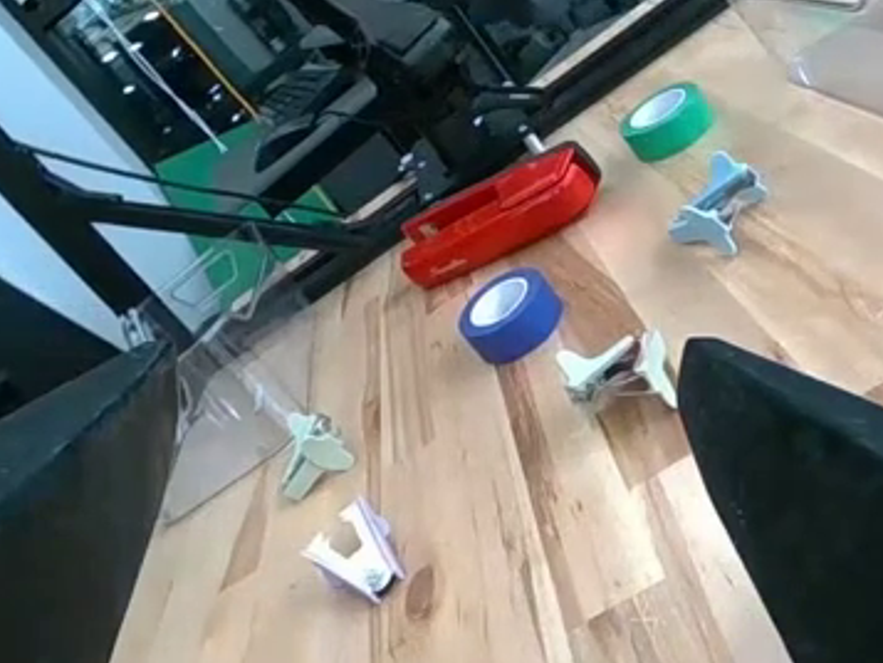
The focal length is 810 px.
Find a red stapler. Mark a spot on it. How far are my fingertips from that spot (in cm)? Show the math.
Where the fingertips would meet: pixel (447, 370), depth ~ 10.9 cm
Red stapler: pixel (530, 199), depth ~ 58.1 cm
Ahead = object depth - fingertip depth = 58.1 - 10.9 = 47.2 cm
Right of the fingertips ~ 10.6 cm
Down from the fingertips ~ -4.2 cm
Total distance = sqrt(ahead**2 + right**2 + down**2) = sqrt(47.2**2 + 10.6**2 + (-4.2)**2) = 48.6 cm
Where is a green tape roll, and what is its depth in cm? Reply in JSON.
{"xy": [666, 122], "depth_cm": 55.1}
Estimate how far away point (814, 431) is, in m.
0.081
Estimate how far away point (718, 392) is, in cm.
9.7
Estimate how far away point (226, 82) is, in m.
3.649
